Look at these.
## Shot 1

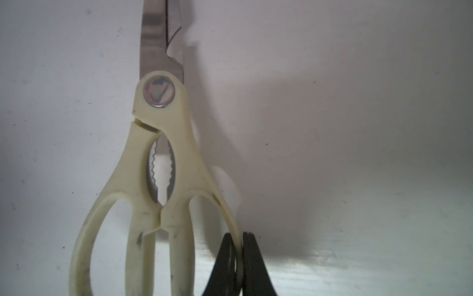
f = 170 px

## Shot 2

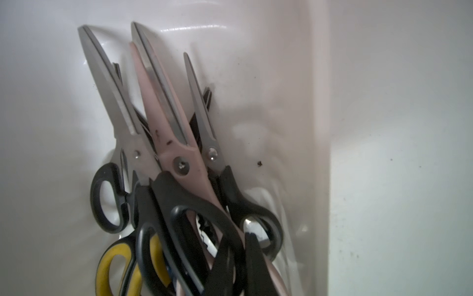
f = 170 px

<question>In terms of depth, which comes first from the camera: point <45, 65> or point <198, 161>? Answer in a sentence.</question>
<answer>Between point <45, 65> and point <198, 161>, the one that comes first in depth is point <198, 161>.</answer>
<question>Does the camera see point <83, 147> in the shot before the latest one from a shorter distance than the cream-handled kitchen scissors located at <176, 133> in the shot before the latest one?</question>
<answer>no</answer>
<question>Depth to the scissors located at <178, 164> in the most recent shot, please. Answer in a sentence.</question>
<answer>Measured from the camera, the scissors located at <178, 164> in the most recent shot is 9.6 cm away.</answer>
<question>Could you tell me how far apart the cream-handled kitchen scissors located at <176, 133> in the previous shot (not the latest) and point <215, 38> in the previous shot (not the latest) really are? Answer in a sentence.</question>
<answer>Measured in 3D, the distance from the cream-handled kitchen scissors located at <176, 133> in the previous shot (not the latest) to point <215, 38> in the previous shot (not the latest) is 5.5 cm.</answer>
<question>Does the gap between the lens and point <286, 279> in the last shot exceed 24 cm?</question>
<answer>no</answer>
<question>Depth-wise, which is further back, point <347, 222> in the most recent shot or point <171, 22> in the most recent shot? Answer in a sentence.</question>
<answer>Depth comparison of point <347, 222> in the most recent shot and point <171, 22> in the most recent shot: the farther is point <347, 222> in the most recent shot.</answer>
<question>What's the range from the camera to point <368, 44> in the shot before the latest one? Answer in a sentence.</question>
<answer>Point <368, 44> in the shot before the latest one is at a depth of 8.3 cm.</answer>
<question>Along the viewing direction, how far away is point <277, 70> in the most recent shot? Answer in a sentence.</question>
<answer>In camera coordinates, point <277, 70> in the most recent shot has a depth of 11.1 cm.</answer>
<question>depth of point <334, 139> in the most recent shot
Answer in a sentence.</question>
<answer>The distance from the camera to point <334, 139> in the most recent shot is 11.9 cm.</answer>
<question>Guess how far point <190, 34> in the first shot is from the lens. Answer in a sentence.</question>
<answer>As far as I can tell, point <190, 34> in the first shot is 9.5 cm from the camera.</answer>
